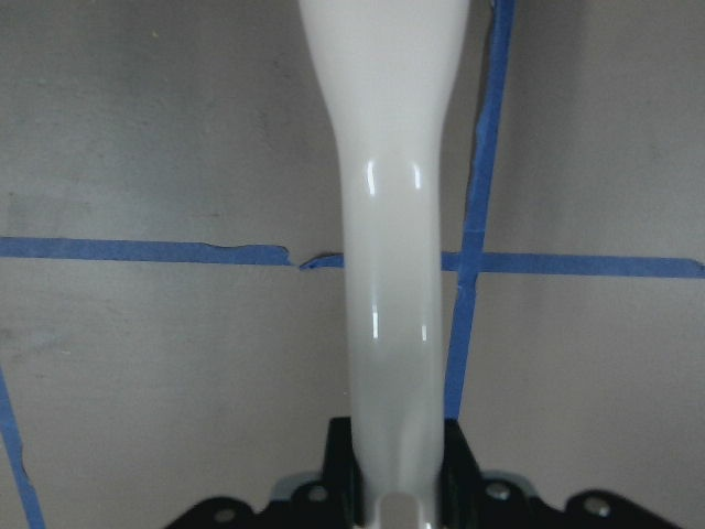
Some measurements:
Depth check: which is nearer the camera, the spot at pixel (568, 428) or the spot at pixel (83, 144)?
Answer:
The spot at pixel (83, 144)
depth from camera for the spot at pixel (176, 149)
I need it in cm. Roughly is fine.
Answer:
~22 centimeters
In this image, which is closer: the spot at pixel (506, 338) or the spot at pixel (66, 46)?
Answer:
The spot at pixel (66, 46)
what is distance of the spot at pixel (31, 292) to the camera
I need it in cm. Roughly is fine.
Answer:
~24 centimeters
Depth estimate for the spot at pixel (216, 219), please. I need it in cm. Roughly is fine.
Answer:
~23 centimeters
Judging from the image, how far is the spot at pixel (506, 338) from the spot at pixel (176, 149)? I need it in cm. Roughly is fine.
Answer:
~18 centimeters
